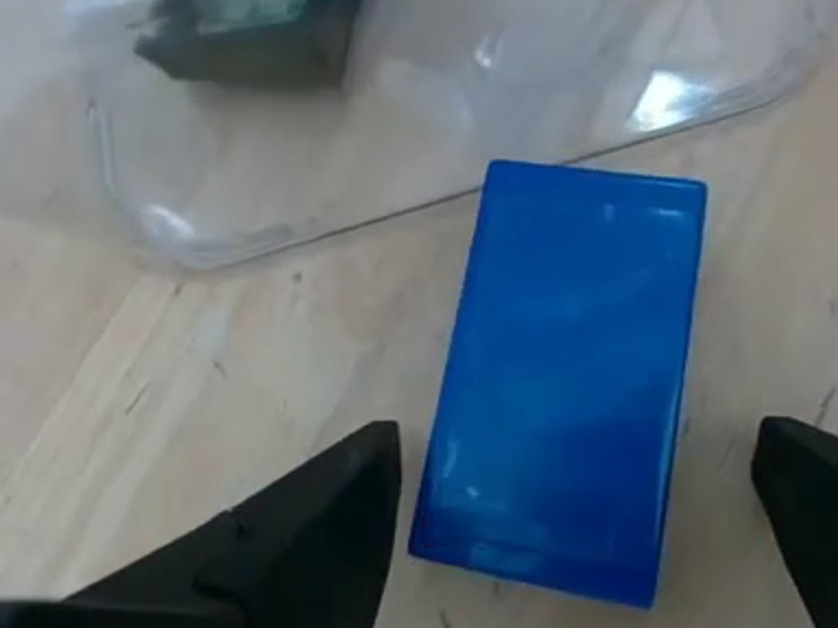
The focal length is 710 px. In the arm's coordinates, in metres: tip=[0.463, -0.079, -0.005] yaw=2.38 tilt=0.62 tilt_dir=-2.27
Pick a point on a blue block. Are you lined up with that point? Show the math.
Blue block: at (561, 376)
Where the gripper would land, going straight down: (579, 441)
Gap right in the picture ≈ -0.003 m
Gap up in the picture ≈ 0.009 m
Picture right, in the arm's axes = (cos(yaw), sin(yaw)) = (cos(2.38), sin(2.38)) = (-0.724, 0.690)
Picture up, in the arm's axes = (-sin(yaw), cos(yaw)) = (-0.690, -0.724)
Move = gap right × picture right + gap up × picture up = -0.003 × (-0.724, 0.690) + 0.009 × (-0.690, -0.724) = (-0.004, -0.009) m
Goal = tip + move = (0.463, -0.079) + (-0.004, -0.009) = (0.459, -0.088) m
Length of the move = √((-0.004)² + (-0.009)²) = 0.010 m
Lined up (within 0.02 m)? 0.010 < 0.02, so yes
